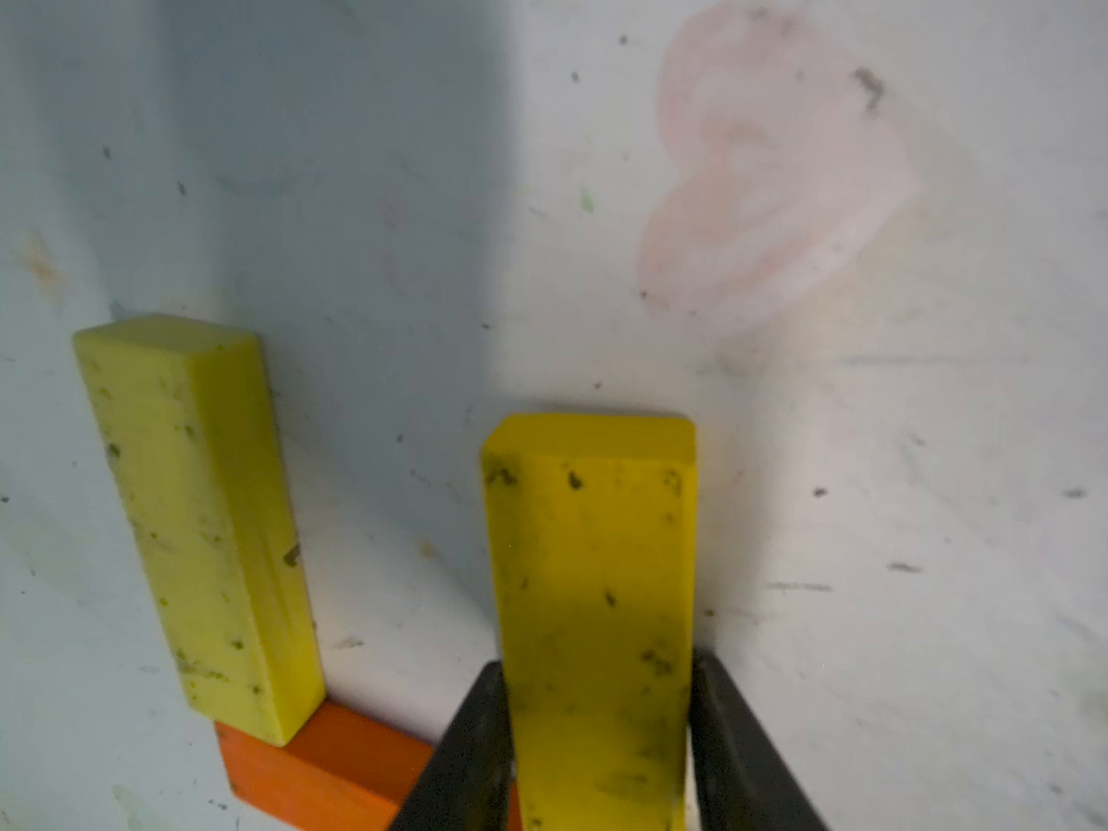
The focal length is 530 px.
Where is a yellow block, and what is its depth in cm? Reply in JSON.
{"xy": [174, 375], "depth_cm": 8.8}
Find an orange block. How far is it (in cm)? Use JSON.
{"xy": [335, 780], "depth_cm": 11.7}
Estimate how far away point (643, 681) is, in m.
0.08
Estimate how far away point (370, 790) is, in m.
0.11
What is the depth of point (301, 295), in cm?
9.3
